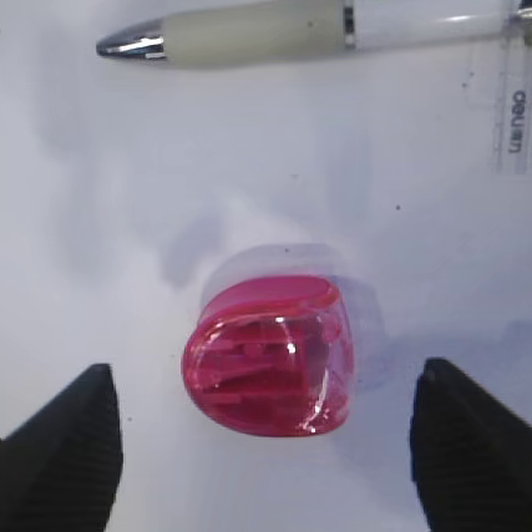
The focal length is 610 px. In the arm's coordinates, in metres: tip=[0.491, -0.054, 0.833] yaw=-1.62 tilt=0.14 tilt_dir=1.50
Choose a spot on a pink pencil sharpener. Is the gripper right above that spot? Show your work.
Pink pencil sharpener: pixel (273, 354)
Spot straight below the gripper: (273, 324)
Gap right in the picture ≈ -0.001 m
Gap up in the picture ≈ -0.008 m
Picture right, in the arm's axes = (cos(yaw), sin(yaw)) = (cos(-1.62), sin(-1.62)) = (-0.049, -0.999)
Picture up, in the arm's axes = (-sin(yaw), cos(yaw)) = (0.999, -0.049)
Move = gap right * picture right + gap up * picture up = -0.001 * (-0.049, -0.999) + (-0.008) * (0.999, -0.049) = (-0.008, 0.001) m
Target = tip + move = (0.491, -0.054) + (-0.008, 0.001) = (0.483, -0.053) m
Length of the move = sqrt((-0.008)^2 + 0.001^2) = 0.008 m
Lined up (within 0.02 m)? 0.008 < 0.02, so yes
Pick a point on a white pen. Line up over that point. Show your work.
White pen: pixel (304, 25)
Spot straight below the gripper: (273, 324)
Gap right in the picture ≈ 0.004 m
Gap up in the picture ≈ 0.063 m
Picture right, in the arm's axes = (cos(yaw), sin(yaw)) = (cos(-1.62), sin(-1.62)) = (-0.049, -0.999)
Picture up, in the arm's axes = (-sin(yaw), cos(yaw)) = (0.999, -0.049)
Move = gap right * picture right + gap up * picture up = 0.004 * (-0.049, -0.999) + 0.063 * (0.999, -0.049) = (0.063, -0.007) m
Target = tip + move = (0.491, -0.054) + (0.063, -0.007) = (0.554, -0.061) m
Length of the move = sqrt(0.063^2 + (-0.007)^2) = 0.063 m
Lined up to begin with (within 0.02 m)? 0.063 >= 0.02, so no
